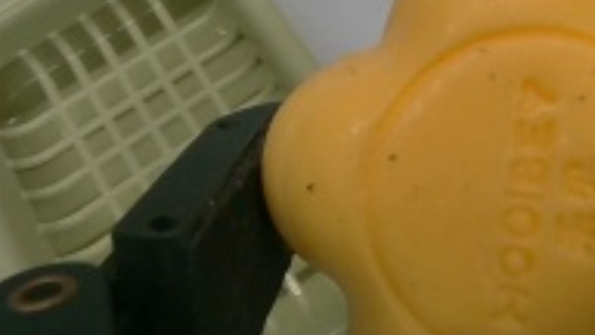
Prompt: Please identify which of pixel (x=460, y=221) and pixel (x=63, y=190) is nearest the camera.
Response: Pixel (x=460, y=221).

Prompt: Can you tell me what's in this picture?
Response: A dark gripper part touches a rounded orange-yellow object with raised lettering, with a pale lattice basket behind them.

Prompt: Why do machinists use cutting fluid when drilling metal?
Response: It cools and lubricates the cut, which helps the drill bit last longer.

Prompt: Which is further off, the point at (x=97, y=88) or pixel (x=323, y=240)?
Response: The point at (x=97, y=88).

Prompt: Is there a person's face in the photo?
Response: No, there isn't.

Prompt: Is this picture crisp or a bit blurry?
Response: It's a bit blurry, with soft edges and little fine detail.

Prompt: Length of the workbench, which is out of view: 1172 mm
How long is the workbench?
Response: 1172 mm

